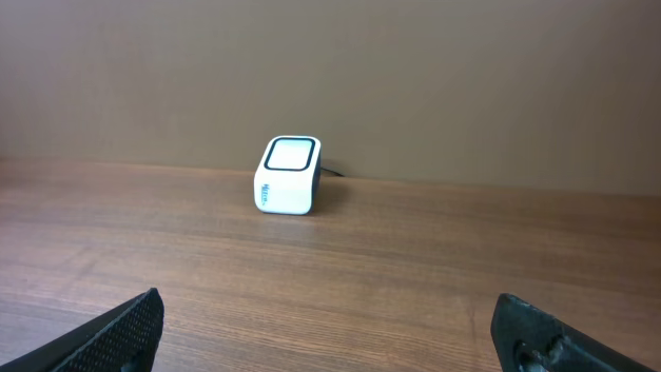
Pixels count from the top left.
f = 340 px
### what is distance of point (557, 66) to the camera
approx. 50.0 cm

### Point (633, 93) vs point (84, 352): how much deeper into the scene is the first?
approx. 43.1 cm

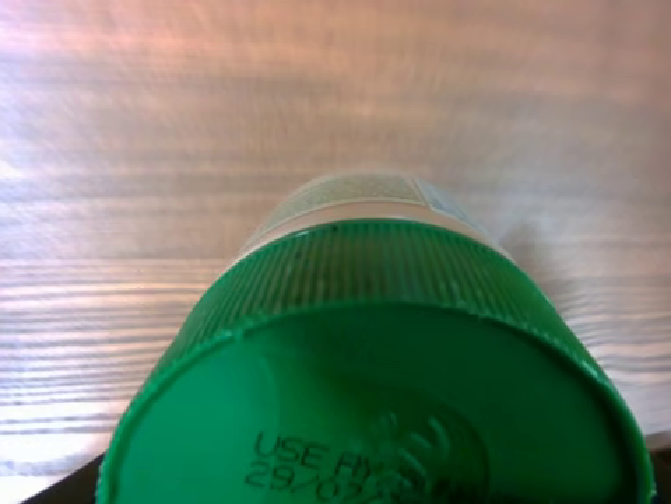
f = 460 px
### what is distance of point (421, 354) to the camera
approx. 5.6 cm

### Point (80, 158) vs point (408, 325): how much deeper into the scene is the first?
approx. 23.6 cm

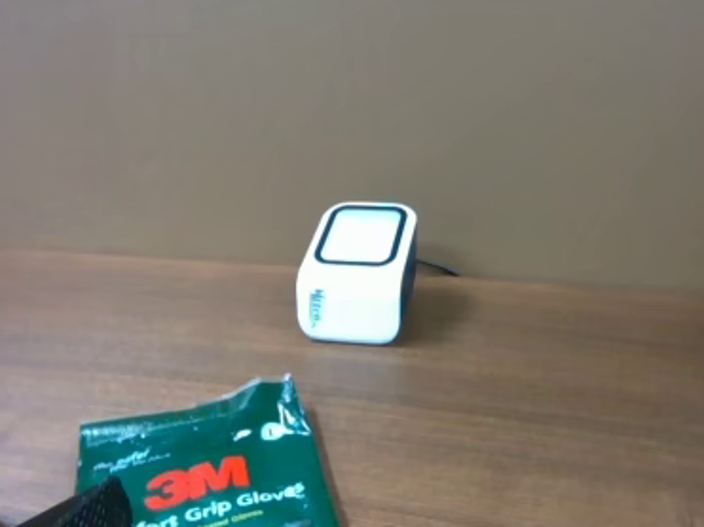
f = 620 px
### what is distance of point (598, 402) to the camera
approx. 41.6 cm

### Point (600, 287) vs point (537, 484): how much deeper into the scene is the first?
approx. 23.8 cm

